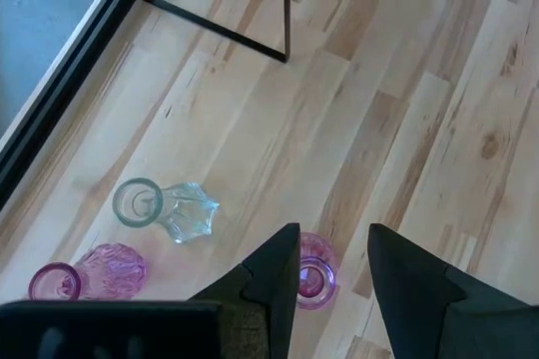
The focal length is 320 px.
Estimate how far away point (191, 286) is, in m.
0.346
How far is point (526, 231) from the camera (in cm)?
37.2
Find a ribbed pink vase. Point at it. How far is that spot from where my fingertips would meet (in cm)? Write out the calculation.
Where the fingertips would meet: pixel (339, 238), depth ≈ 11.0 cm
Ribbed pink vase: pixel (106, 275), depth ≈ 28.6 cm
Forward = object depth - fingertip depth = 28.6 - 11.0 = 17.6 cm
Right of the fingertips ≈ -19.1 cm
Down from the fingertips ≈ 6.4 cm
Distance = √(forward² + right² + down²) = √(17.6² + (-19.1)² + 6.4²) = 26.7 cm
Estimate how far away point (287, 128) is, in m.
0.380
